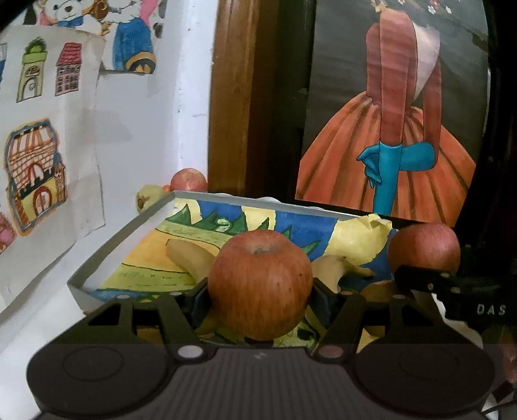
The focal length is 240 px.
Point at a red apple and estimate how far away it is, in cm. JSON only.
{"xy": [261, 276], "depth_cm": 11.4}
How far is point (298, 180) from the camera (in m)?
0.659
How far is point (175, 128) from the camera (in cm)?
41.5
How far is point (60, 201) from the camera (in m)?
0.191
